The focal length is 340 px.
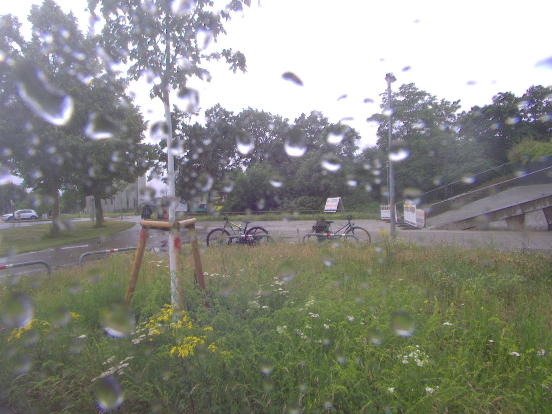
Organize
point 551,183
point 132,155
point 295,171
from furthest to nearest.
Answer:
point 295,171
point 132,155
point 551,183

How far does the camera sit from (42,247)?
12.5 metres

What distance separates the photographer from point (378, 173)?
43839 mm

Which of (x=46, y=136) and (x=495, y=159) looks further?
(x=495, y=159)

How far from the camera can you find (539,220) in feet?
44.0

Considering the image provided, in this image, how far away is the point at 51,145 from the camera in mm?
14366

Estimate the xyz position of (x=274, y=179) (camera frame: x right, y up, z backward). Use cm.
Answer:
(-25, 372, -4778)

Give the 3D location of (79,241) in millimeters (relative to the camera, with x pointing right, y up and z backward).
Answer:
(-8765, -1485, -14713)

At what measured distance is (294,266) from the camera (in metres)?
6.51

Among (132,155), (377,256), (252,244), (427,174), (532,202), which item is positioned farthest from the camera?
(427,174)

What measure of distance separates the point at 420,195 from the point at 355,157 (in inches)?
347

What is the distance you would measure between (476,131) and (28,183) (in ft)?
136

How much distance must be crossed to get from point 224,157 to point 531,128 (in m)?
38.9

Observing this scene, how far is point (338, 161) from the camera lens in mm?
46435

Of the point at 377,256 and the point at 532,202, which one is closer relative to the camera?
the point at 377,256

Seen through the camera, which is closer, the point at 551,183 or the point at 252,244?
the point at 252,244

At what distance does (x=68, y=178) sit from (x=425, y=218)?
2218cm

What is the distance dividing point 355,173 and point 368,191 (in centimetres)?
306

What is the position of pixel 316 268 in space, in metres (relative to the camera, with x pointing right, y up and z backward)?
(0.74, -1.08, -6.21)

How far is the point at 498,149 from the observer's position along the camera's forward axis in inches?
1461

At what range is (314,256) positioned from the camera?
6711 millimetres

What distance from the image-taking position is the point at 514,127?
1604 inches

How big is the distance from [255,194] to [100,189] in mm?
19580
